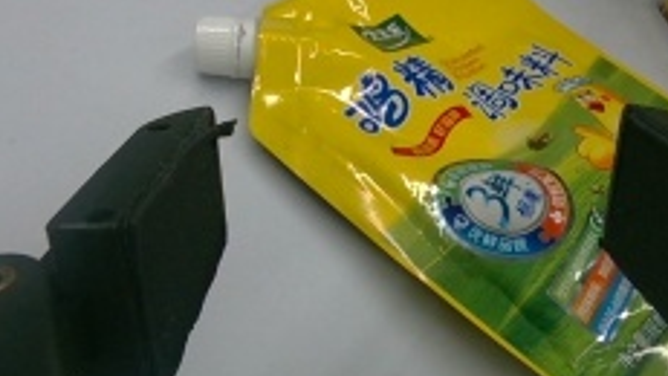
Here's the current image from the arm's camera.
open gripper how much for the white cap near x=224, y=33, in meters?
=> ~0.02 m
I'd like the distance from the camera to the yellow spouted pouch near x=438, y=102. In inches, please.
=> ~8 in
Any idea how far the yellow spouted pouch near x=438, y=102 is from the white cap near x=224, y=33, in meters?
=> ~0.08 m
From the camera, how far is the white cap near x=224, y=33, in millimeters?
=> ~211 mm
